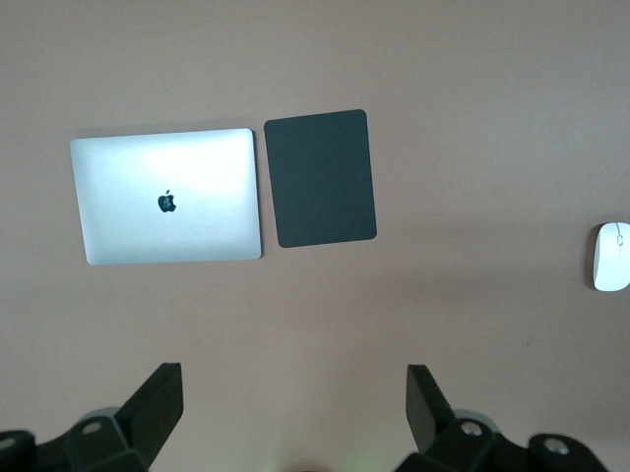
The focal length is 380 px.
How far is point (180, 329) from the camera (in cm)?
67.0
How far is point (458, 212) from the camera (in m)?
0.621
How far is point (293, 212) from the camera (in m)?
0.630
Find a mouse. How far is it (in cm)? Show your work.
Location: (610, 256)
Endpoints: (611, 222), (611, 291)
Size in pixels = 291 - 222 = 69 px
True size ≈ 11.4 cm
Distance from the camera = focal length × true size / size in pixels = 380 × 11.4 / 69 = 62.8 cm
